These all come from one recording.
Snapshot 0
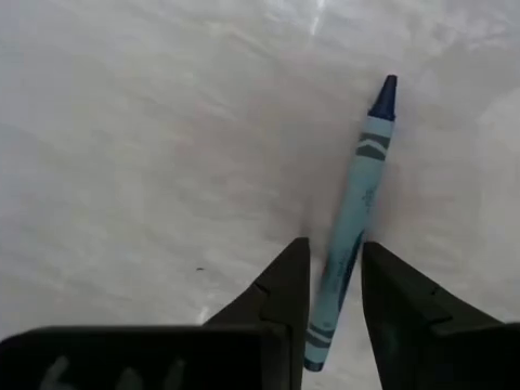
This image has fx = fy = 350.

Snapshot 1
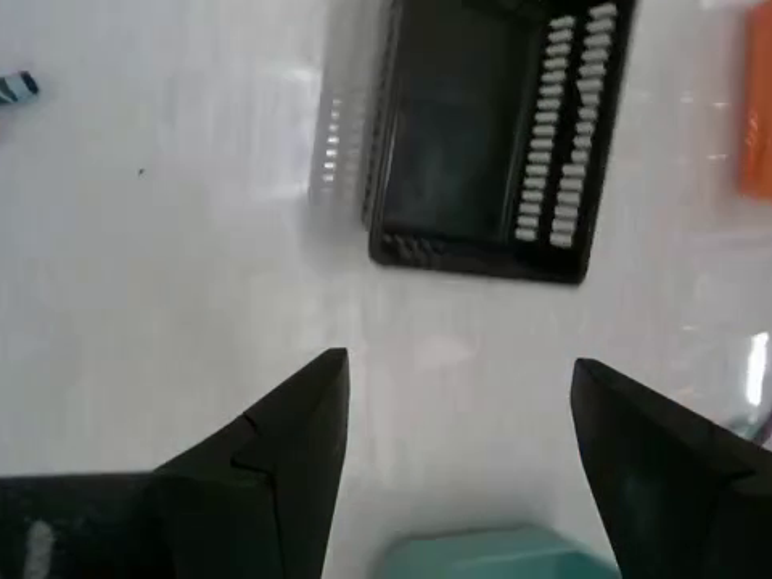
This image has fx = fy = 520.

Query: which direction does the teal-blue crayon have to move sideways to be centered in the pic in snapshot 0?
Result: Left
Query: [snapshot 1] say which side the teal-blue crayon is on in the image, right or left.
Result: Left
